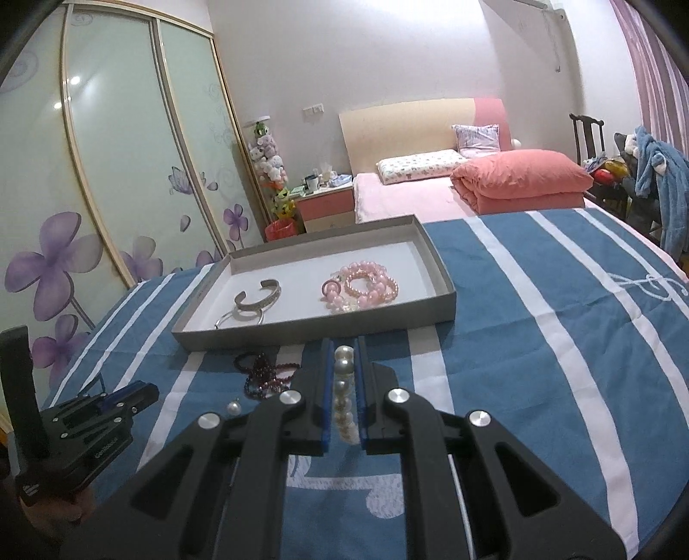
In the actual world, the spot at 283,358 is how far from the spot at 349,183?
A. 1874 mm
B. 3604 mm
C. 974 mm
-> A
Measure the spot at 390,361 to the spot at 136,231, straight line.
A. 1256 mm
B. 288 mm
C. 471 mm
D. 769 mm
-> A
Looking at this photo, is the spot at 283,358 or the spot at 391,210 farther from where the picture was taken?
A. the spot at 391,210
B. the spot at 283,358
-> A
Who's closer to the camera, the spot at 136,231 or the spot at 349,183?
A. the spot at 349,183
B. the spot at 136,231
-> B
What distance separates the spot at 235,303 from the spot at 391,210?
A. 600 mm
B. 1118 mm
C. 2084 mm
D. 322 mm
-> B
